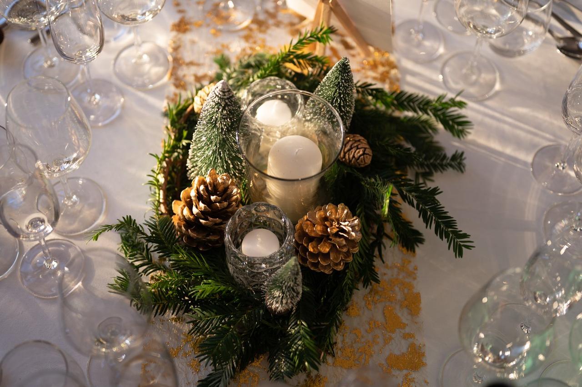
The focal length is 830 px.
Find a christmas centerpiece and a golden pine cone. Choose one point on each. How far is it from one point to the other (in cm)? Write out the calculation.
Christmas centerpiece: pixel (305, 230), depth ≈ 82.7 cm
Golden pine cone: pixel (206, 210), depth ≈ 83.3 cm
Offset in the image plane ≈ 10.1 cm
Depth offset = 83.3 - 82.7 = 0.6 cm
Total distance = √(offset in the image plane² + depth offset²) = √(10.1² + 0.6²) = 10.1 cm
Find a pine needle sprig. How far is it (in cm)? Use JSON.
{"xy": [434, 214], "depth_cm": 87.5}
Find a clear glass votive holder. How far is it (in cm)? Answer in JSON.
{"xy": [298, 125], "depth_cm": 86.0}
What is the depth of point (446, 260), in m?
0.930
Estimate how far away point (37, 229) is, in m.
0.813
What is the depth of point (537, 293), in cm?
79.6
